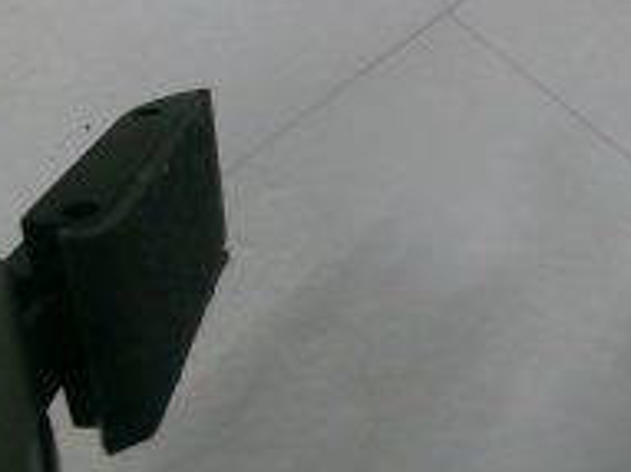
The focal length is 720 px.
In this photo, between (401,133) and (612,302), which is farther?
(401,133)

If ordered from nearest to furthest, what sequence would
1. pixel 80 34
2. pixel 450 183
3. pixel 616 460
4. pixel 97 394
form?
1. pixel 97 394
2. pixel 616 460
3. pixel 450 183
4. pixel 80 34

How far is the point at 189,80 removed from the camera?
15.6 cm

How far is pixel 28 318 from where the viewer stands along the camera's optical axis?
0.078 meters

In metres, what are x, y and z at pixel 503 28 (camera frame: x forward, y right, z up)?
(0.151, 0.041, 0.045)

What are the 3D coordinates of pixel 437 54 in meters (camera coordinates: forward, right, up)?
(0.150, 0.026, 0.039)

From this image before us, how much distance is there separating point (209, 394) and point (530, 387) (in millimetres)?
54

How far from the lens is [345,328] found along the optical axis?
127 mm

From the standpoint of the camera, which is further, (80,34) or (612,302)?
(80,34)

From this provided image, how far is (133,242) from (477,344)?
2.57 inches

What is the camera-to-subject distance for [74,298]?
0.080 metres

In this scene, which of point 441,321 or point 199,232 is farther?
point 441,321

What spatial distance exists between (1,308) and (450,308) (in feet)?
0.246

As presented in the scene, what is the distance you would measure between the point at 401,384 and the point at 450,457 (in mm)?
14

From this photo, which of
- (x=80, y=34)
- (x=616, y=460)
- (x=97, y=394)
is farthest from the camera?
(x=80, y=34)

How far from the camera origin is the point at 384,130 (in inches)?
5.66

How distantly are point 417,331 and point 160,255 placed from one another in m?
0.053

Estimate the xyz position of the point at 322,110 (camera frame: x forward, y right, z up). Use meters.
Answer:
(0.148, 0.002, 0.026)

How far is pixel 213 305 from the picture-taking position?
5.22 inches

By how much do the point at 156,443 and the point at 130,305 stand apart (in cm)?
5.0

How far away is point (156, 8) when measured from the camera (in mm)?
167

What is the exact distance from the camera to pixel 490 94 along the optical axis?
144 mm

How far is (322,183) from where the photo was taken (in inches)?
5.53
